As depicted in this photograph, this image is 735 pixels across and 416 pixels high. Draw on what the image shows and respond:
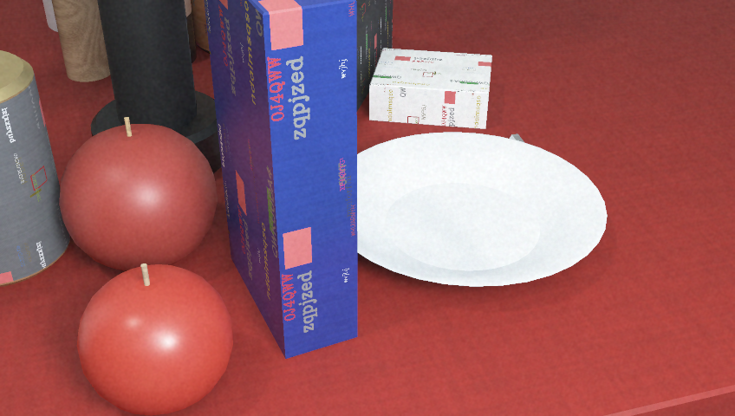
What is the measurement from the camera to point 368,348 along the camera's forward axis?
1.394 ft

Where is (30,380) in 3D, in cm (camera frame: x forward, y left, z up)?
(40.6, 15.9, -8.1)

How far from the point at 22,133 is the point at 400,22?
43.0 cm

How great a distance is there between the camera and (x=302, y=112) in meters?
0.350

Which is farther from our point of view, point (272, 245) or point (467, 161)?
point (467, 161)

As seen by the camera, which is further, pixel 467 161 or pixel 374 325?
pixel 467 161

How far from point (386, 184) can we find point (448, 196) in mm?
39

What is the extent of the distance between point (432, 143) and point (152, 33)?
0.613 ft

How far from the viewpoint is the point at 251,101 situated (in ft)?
1.196

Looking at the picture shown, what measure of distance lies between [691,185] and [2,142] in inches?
16.12

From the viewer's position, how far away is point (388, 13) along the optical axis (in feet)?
2.257

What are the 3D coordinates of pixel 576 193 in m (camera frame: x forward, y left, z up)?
(0.512, -0.125, 0.009)

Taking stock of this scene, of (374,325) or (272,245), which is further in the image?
(374,325)

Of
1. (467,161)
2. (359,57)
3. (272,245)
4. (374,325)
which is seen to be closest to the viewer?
(272,245)

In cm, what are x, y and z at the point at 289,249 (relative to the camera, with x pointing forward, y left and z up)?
(38.3, 3.5, -1.8)

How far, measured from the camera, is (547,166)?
0.537m

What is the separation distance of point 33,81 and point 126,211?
3.27 inches

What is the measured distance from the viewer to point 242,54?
36.1cm

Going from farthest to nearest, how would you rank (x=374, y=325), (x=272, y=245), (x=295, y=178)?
(x=374, y=325), (x=272, y=245), (x=295, y=178)

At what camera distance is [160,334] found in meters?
0.354

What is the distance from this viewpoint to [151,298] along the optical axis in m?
0.361

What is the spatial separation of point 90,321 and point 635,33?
0.574m

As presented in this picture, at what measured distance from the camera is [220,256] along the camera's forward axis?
48.7 cm
